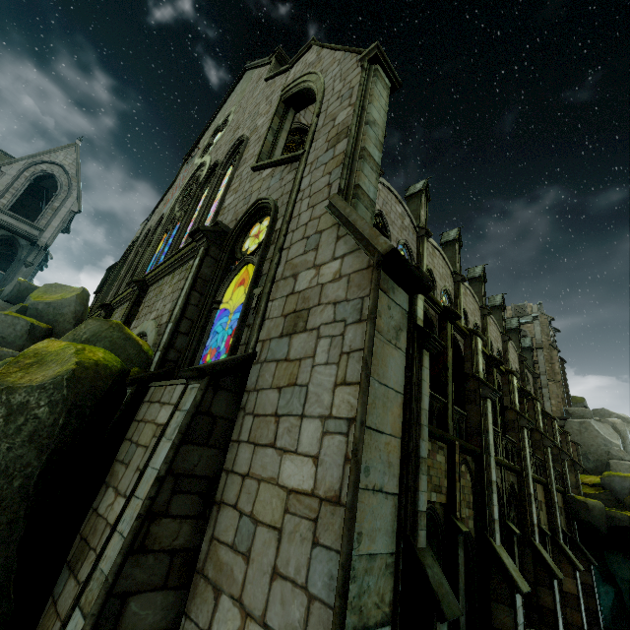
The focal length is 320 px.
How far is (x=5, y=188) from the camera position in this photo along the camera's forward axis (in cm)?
2305

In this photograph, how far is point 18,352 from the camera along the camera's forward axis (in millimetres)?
14906

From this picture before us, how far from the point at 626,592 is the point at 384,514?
35912 mm

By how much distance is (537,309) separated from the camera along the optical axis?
45.7 meters

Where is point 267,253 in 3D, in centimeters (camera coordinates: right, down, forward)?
(-111, -143, 734)

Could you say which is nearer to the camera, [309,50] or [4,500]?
[4,500]

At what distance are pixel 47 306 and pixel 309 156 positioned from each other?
1963 cm

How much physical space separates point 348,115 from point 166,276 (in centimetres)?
847

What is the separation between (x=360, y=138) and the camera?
6.51 metres

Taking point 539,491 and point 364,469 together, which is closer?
point 364,469

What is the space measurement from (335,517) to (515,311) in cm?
5391

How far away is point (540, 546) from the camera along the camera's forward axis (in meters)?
15.3

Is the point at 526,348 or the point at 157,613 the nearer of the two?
the point at 157,613

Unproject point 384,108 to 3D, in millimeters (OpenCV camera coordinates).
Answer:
(1641, -4877, 7449)

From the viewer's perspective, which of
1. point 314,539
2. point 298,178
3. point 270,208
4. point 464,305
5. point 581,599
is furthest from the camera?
point 464,305

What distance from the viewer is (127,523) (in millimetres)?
4031

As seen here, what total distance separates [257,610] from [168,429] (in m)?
2.55

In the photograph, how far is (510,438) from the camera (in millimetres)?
16375

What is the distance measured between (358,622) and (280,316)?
4.01m

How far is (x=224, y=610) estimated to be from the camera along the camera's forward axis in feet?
12.0

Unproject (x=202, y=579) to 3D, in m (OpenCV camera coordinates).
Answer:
(-1.47, 3.45, 4.11)

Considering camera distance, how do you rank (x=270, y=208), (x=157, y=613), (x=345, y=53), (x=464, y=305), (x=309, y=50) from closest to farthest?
(x=157, y=613) < (x=270, y=208) < (x=345, y=53) < (x=309, y=50) < (x=464, y=305)

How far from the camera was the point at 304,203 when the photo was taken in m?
6.89
